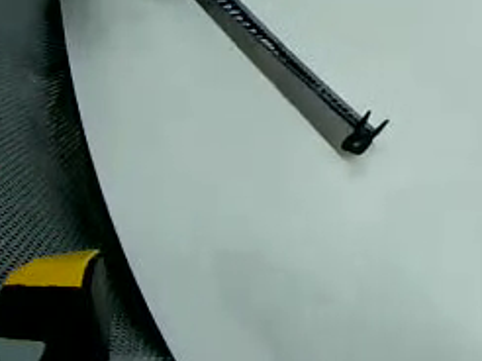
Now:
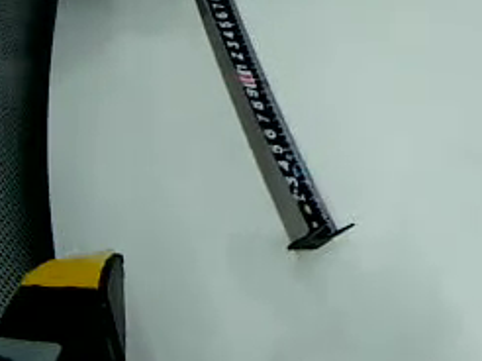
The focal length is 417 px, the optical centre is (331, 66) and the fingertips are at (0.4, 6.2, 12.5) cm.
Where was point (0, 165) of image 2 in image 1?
[25, 162]
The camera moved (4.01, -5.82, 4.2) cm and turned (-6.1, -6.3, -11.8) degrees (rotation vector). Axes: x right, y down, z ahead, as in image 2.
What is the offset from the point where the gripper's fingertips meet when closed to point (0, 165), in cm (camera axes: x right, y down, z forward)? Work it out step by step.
In image 1: (25, 162)
Lens distortion: too large to triangulate
Depth ≈ 19.6 cm
Right of the camera ≈ -20.8 cm
Down from the camera ≈ 6.2 cm
Offset = (right, down, depth) - fingertips = (-20.8, 6.2, 19.6) - (0.4, 6.2, 12.5) = (-21.2, 0.0, 7.1) cm
Is that point where the fingertips would close? no
